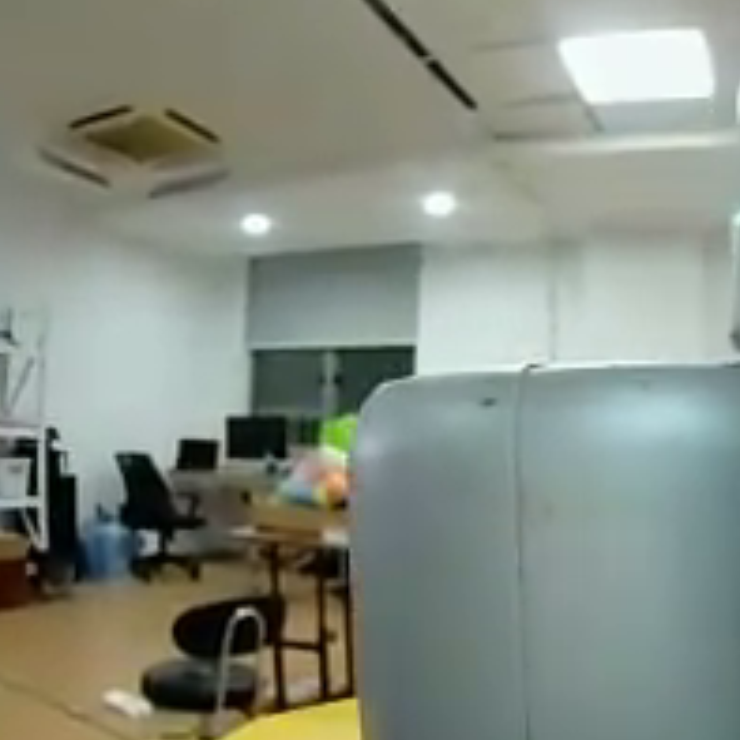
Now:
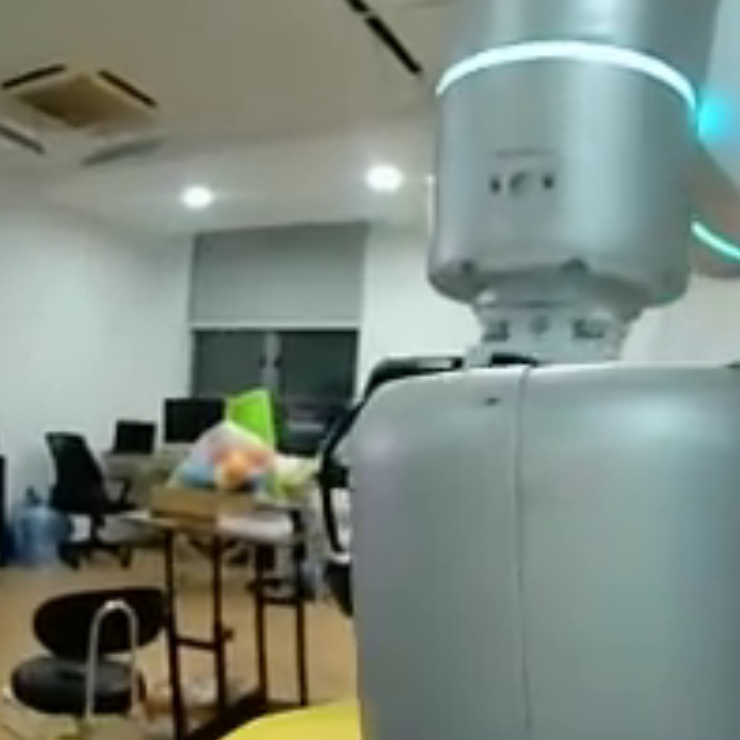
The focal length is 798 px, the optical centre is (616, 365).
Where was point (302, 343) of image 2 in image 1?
[359, 361]
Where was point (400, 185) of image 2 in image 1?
[453, 211]
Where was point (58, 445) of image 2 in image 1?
[127, 464]
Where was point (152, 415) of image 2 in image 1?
[214, 432]
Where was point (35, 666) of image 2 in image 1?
[166, 668]
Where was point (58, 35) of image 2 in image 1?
[123, 80]
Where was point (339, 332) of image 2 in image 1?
[396, 349]
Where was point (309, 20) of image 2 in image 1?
[371, 64]
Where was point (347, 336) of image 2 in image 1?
[404, 353]
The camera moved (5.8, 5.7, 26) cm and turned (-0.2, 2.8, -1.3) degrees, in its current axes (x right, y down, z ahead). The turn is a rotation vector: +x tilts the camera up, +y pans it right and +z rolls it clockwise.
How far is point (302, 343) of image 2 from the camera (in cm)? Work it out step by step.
Match in image 1: (359, 361)
Lens distortion: too large to triangulate
Depth ≈ 510.3 cm
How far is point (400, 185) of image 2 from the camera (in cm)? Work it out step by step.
Match in image 1: (453, 211)
Lens distortion: too large to triangulate
Depth ≈ 467.2 cm
